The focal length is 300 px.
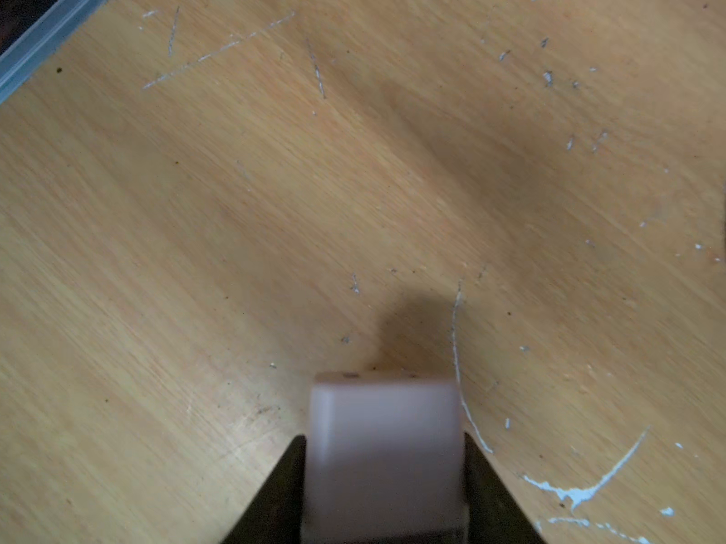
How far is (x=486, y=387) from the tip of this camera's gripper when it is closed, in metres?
0.062

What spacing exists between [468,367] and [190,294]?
0.423 ft

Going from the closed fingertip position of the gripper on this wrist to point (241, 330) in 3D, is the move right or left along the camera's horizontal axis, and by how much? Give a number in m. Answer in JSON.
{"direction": "left", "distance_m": 0.058}

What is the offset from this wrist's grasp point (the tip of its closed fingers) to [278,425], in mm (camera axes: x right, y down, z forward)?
(-40, 11, 39)

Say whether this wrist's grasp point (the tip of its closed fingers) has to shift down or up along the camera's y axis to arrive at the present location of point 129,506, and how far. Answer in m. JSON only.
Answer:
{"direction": "down", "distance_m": 0.042}

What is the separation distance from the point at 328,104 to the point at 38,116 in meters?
0.142

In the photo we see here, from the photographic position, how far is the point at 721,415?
124 millimetres

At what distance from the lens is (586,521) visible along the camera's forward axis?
0.122 m

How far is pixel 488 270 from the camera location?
137mm

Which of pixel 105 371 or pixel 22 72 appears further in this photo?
pixel 22 72

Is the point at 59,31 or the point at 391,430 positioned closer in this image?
the point at 391,430

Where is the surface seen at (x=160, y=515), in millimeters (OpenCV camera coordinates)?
(-85, 97, 131)

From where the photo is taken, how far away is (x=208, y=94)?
0.154 meters

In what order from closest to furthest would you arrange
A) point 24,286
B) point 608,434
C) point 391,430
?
1. point 391,430
2. point 608,434
3. point 24,286

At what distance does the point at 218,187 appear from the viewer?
148 mm

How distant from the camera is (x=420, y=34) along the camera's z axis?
0.153m

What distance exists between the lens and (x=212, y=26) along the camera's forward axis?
0.521 ft

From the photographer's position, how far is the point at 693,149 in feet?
0.456

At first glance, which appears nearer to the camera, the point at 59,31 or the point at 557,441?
the point at 557,441

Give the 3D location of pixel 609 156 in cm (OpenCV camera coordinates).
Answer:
(11.7, -5.1, 14.1)

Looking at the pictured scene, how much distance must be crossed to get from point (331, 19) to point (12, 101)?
0.530ft

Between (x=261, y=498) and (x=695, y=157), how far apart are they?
21.7 cm

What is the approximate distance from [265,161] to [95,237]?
8.6cm

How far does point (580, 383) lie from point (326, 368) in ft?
0.364

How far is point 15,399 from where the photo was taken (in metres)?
0.141

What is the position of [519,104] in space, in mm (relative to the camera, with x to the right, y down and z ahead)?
(76, -76, 146)

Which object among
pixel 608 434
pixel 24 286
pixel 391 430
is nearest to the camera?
pixel 391 430
